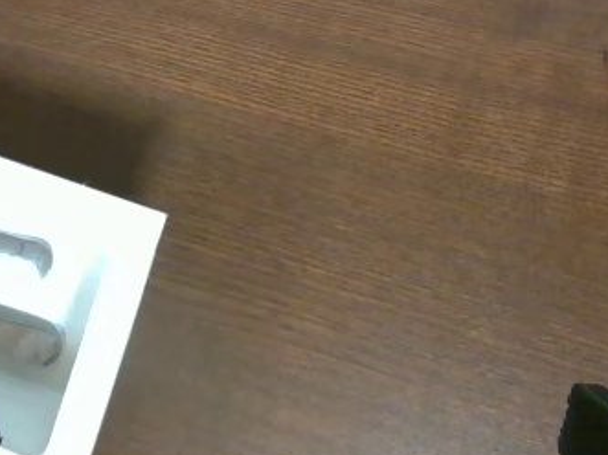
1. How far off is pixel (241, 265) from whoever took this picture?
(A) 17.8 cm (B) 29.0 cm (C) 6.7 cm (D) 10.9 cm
B
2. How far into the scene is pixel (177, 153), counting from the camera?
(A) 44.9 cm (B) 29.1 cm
B
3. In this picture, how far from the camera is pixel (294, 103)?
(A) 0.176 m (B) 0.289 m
B
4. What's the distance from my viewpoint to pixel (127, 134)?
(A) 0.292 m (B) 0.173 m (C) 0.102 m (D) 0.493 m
A
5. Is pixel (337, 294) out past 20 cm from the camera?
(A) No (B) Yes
B
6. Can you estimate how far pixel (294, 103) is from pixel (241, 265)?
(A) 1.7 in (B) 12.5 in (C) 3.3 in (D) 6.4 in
C
